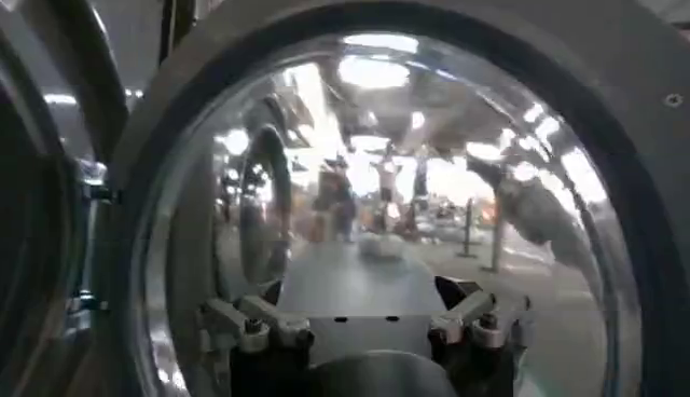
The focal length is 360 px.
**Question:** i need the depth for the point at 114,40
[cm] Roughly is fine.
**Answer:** Around 34 centimetres.

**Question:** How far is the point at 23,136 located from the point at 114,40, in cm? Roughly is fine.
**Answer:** Around 12 centimetres.

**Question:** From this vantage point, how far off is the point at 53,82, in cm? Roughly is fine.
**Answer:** Around 31 centimetres.

